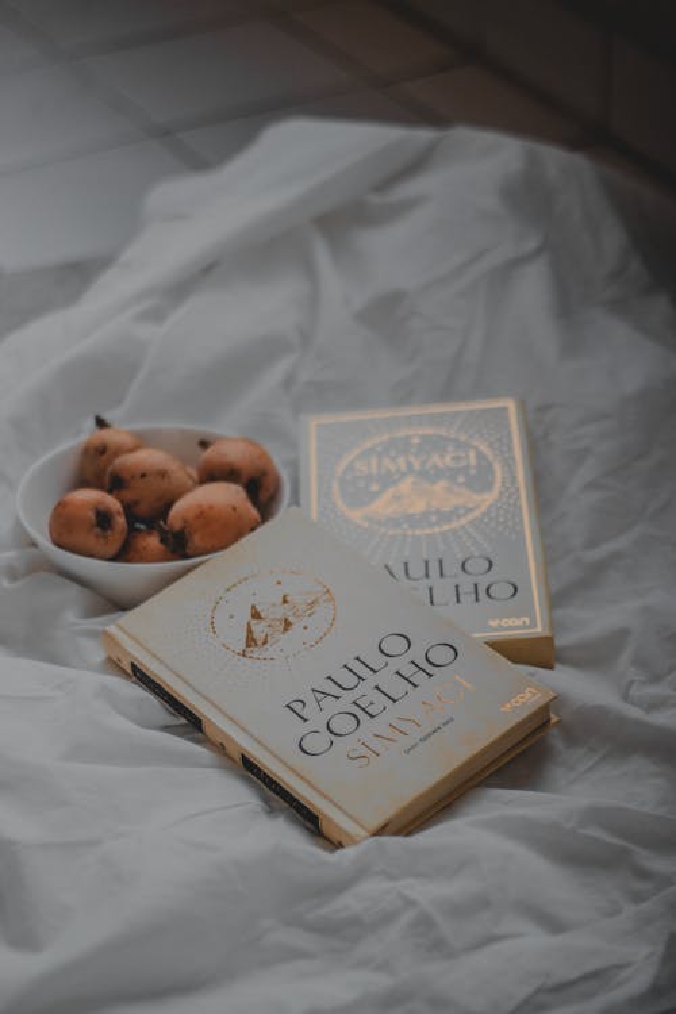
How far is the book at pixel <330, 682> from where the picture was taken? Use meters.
The distance between the lens and the book at pixel <330, 682> is 1.057 meters.
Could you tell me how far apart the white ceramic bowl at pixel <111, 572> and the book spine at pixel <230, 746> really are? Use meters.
In the real scene, the white ceramic bowl at pixel <111, 572> and the book spine at pixel <230, 746> are separated by 0.134 meters, point to point.
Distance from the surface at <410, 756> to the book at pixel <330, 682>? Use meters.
The vector from the book at pixel <330, 682> to the surface at <410, 756> has a length of 0.064 meters.
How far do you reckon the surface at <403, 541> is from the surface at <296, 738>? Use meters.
Measured in 3D, the distance from the surface at <403, 541> to the surface at <296, 738> is 0.167 meters.
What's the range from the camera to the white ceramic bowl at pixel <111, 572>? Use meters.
The white ceramic bowl at pixel <111, 572> appears at a camera distance of 1.119 meters.
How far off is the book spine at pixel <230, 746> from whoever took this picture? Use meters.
The camera is separated from the book spine at pixel <230, 746> by 1.039 meters.
